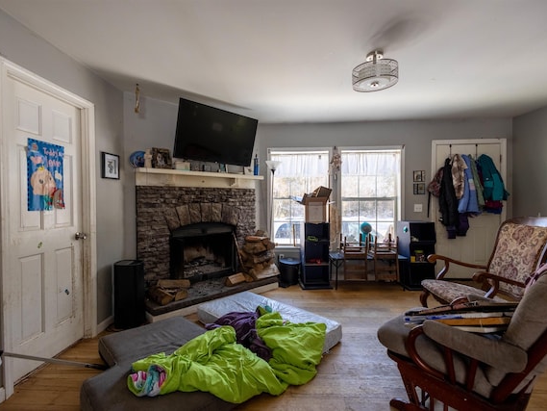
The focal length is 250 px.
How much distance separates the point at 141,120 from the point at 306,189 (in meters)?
2.45

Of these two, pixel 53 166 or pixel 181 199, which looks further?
pixel 181 199

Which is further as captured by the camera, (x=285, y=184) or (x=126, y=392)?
(x=285, y=184)

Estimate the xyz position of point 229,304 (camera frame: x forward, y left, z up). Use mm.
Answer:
(2659, 466, -1037)

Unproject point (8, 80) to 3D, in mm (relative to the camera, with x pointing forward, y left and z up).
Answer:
(1614, 1728, 814)

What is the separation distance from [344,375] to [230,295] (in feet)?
5.22

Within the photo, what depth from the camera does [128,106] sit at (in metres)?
2.76

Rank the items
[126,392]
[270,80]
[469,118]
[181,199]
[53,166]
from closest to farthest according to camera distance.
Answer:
1. [126,392]
2. [53,166]
3. [270,80]
4. [181,199]
5. [469,118]

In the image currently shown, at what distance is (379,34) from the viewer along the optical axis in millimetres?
1823

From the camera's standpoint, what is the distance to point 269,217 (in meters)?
4.04

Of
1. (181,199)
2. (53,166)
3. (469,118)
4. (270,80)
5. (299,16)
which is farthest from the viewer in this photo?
(469,118)

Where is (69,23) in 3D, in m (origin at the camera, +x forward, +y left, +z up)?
(1.67, 1.37, 1.22)

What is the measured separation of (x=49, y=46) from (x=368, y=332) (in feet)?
11.6

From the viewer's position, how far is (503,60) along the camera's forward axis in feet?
7.22

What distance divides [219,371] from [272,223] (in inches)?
106

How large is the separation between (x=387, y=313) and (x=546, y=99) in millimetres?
3172

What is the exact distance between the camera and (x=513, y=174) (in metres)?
3.86

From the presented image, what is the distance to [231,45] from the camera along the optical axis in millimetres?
1938

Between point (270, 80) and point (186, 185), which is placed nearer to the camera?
point (270, 80)

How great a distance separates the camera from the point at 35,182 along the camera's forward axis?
6.01 ft

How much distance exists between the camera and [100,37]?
1813 mm

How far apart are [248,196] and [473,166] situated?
3271 millimetres

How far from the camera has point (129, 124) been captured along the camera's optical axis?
2770 millimetres
